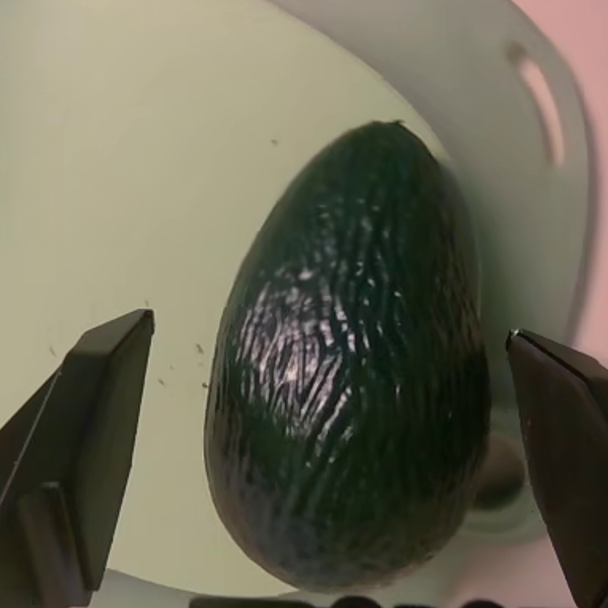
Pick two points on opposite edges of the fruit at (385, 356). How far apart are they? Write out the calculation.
Real span ≈ 4.7 cm
Opposite edges: (214, 356), (486, 356)
Apparent span = 486 − 214 = 272 px
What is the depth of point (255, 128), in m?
0.16
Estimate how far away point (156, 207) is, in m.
0.17
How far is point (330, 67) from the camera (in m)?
0.15
